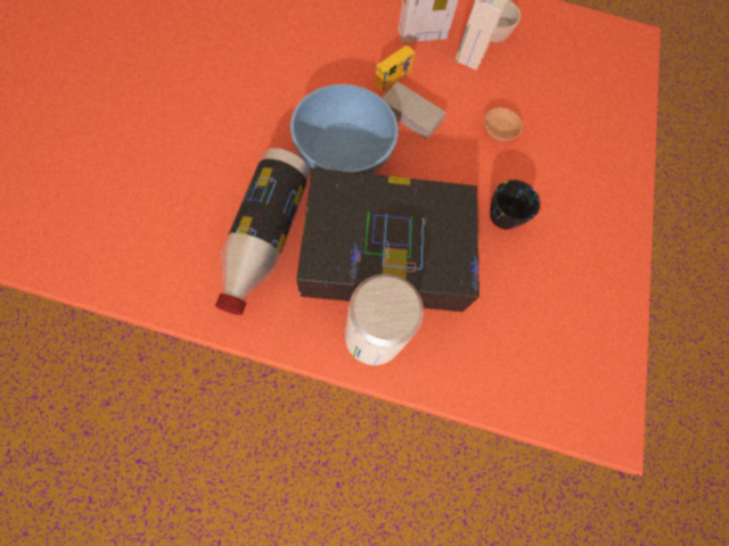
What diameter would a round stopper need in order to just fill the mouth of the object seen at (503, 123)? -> 5.1 centimetres
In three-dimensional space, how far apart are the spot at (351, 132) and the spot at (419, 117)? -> 9.5 centimetres
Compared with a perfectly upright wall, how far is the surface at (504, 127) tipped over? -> 90 degrees
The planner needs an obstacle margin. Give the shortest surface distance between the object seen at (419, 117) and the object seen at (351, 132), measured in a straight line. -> 2.5 centimetres
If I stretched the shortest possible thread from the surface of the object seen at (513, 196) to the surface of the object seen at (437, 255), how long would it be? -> 2.7 centimetres
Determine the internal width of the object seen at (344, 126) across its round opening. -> 12.5 centimetres
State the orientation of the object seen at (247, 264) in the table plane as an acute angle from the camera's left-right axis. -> 75 degrees
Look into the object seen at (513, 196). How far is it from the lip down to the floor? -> 3.7 centimetres
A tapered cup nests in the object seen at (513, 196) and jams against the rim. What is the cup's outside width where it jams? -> 5.1 centimetres
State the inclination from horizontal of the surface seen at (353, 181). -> 0 degrees
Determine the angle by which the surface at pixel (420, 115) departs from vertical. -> 89 degrees
